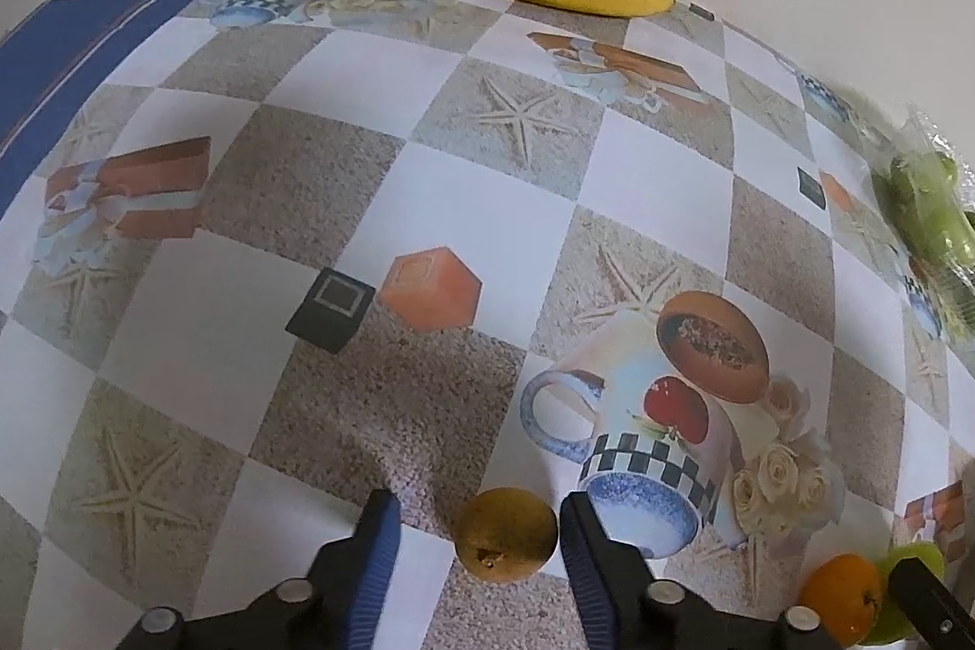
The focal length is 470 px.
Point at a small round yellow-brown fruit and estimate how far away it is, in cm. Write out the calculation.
Location: (506, 534)
Edge pixels: (454, 546), (555, 523)
Size in the image = √((555 - 454)² + (546 - 523)²) = 104 px
Physical size ≈ 2.6 cm
Distance = focal length · physical size / size in the image = 470 · 2.6 / 104 = 11.8 cm
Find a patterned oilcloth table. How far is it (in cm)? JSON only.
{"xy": [345, 206], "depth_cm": 15.0}
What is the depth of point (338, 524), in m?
0.126
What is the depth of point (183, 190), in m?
0.144
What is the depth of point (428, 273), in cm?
14.8
